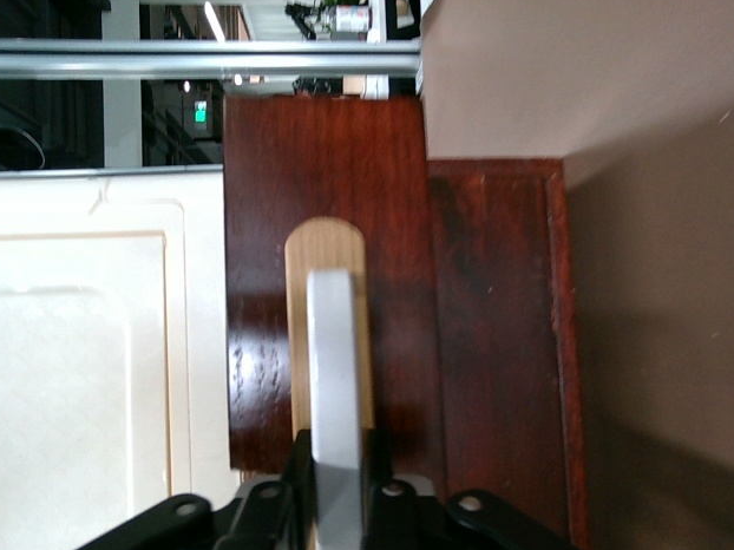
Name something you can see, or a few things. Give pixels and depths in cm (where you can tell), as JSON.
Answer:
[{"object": "white bar", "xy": [335, 398], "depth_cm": 13.8}, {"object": "pale wood strip", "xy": [300, 338]}]

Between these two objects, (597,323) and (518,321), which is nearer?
(597,323)

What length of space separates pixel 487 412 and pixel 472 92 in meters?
0.326

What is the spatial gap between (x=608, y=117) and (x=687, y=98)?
54 millimetres

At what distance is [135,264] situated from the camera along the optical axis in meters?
0.268

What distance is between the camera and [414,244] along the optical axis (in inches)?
6.93

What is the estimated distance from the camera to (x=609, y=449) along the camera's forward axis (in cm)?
24.3

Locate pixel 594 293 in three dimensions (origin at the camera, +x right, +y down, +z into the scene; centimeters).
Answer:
(12.7, 1.0, 25.4)

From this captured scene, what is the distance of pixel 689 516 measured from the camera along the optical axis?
18.8 cm

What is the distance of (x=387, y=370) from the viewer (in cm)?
17.1

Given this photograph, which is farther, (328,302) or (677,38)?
(677,38)

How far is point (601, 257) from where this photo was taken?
0.246m

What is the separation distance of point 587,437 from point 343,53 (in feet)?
2.167

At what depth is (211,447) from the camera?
265 mm

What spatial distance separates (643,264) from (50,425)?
0.328m

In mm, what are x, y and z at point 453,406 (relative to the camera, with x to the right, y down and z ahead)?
(52, 79, 271)

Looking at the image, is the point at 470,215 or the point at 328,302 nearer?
the point at 328,302

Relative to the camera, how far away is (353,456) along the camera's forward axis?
13.6 cm
